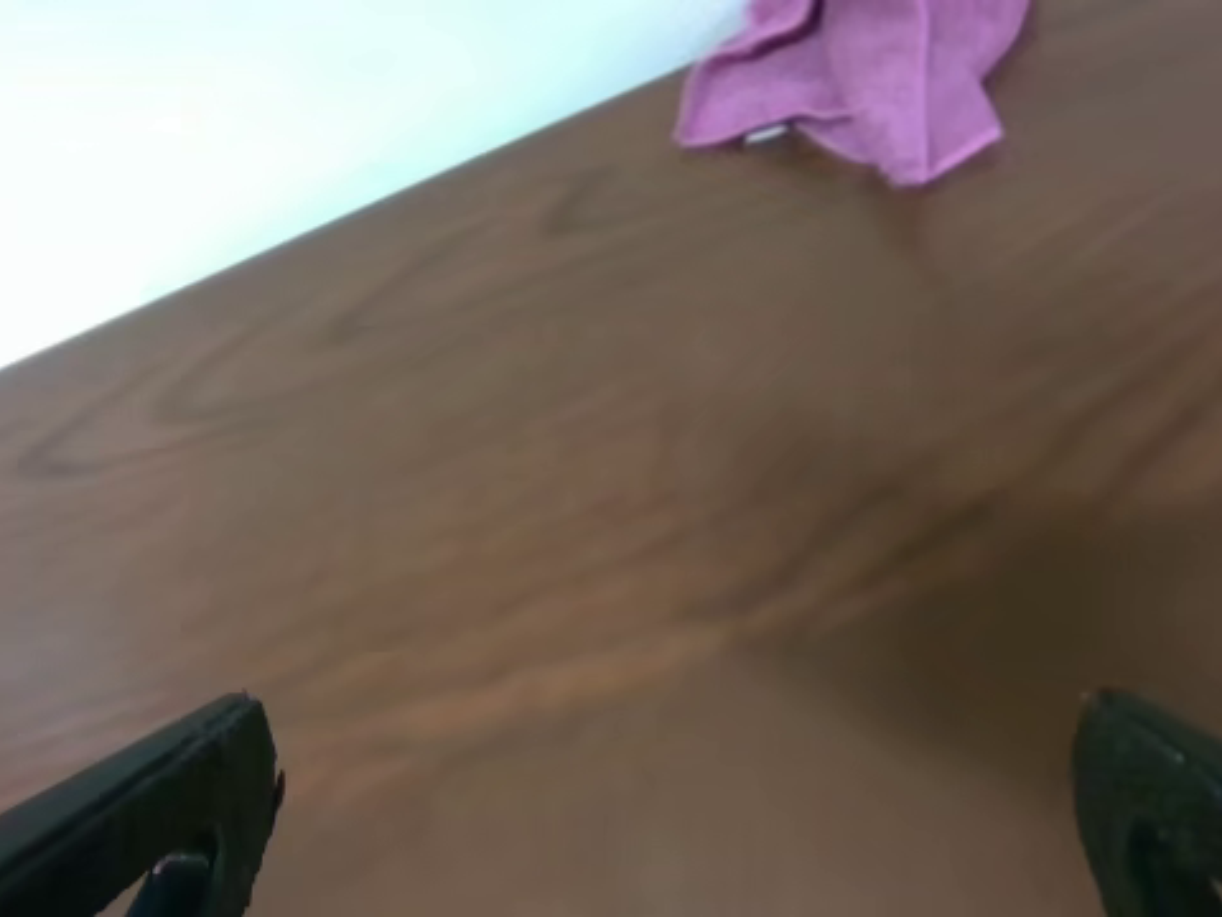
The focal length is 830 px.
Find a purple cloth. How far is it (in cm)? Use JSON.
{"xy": [859, 72], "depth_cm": 36.9}
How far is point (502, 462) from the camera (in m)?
0.350
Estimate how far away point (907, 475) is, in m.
0.288
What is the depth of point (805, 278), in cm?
35.3
